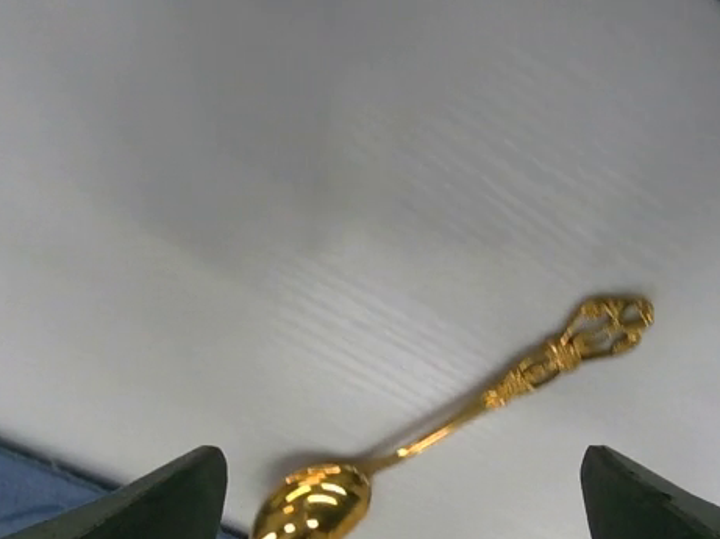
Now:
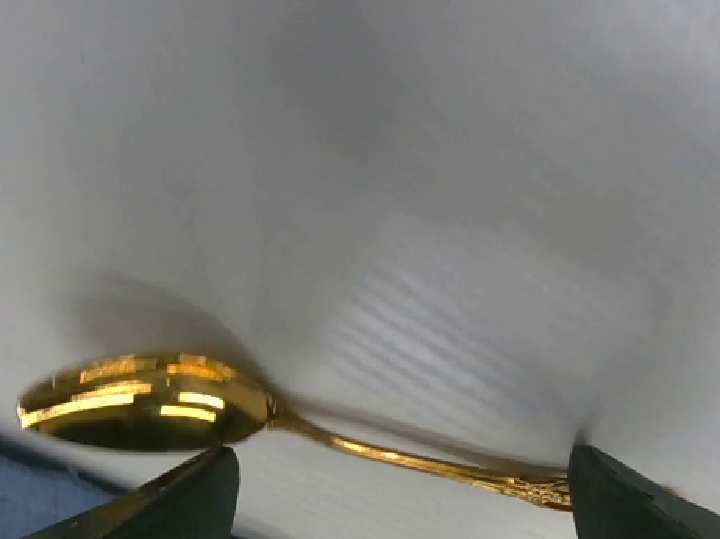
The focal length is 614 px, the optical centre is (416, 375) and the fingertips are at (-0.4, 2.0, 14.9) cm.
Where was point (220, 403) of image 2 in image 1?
[340, 490]
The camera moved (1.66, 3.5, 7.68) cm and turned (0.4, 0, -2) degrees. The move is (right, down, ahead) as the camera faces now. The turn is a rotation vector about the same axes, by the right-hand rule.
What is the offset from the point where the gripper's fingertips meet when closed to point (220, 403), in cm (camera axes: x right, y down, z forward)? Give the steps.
In image 1: (340, 490)
Lens distortion: small
Corrected for the turn = (340, 490) rotated by (-0.4, 0, 2) degrees = (336, 492)
Shift in x = 336 − 220 = 116 px
Pixels from centre = 336 − 416 = -80 px
Depth = (focal length × move right − pixels from centre × move ahead) / shift = (614 × 1.66 − (-80) × 7.68) / 116 = (1019.24 − (-614.4)) / 116 = 1633.64 / 116 = 14.1 cm
Right of the camera = (x − centre x) × depth / focal length = (220 − 416) × 14.1 / 614 = -4.5 cm
Down from the camera = (y − centre y) × depth / focal length = (403 − 375) × 14.1 / 614 = 0.6 cm
From the fingertips = (right, down, depth) − fingertips = (-4.5, 0.6, 14.1) − (-0.4, 2.0, 14.9) = (-4.1, -1.4, -0.8) cm
Between the fingers? maybe
